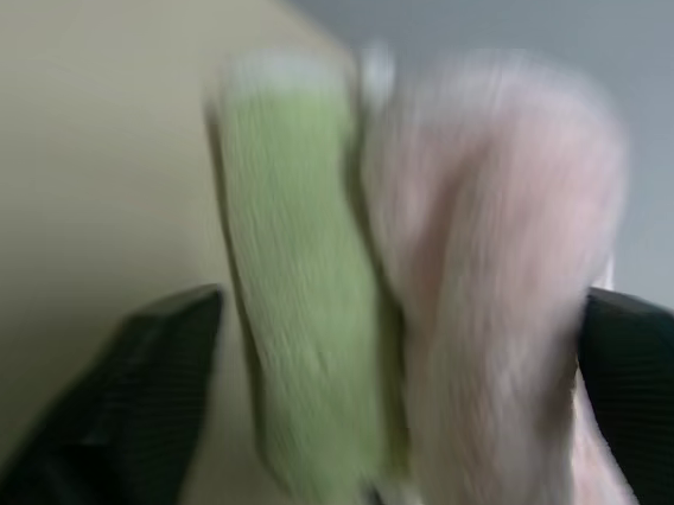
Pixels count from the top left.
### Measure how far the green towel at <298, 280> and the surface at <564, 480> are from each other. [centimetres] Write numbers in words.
Seven centimetres

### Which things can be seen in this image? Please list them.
Green fabric roll, pale pink fuzzy item, dark gripper fingers

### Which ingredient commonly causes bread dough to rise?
Yeast

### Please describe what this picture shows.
The blurry close-up shows a soft green item, which looks like a rolled towel, beside a fuzzy pale pink one, with dark gripper fingers at either side.

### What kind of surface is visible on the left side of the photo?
A plain, smooth beige or tan surface is visible there.

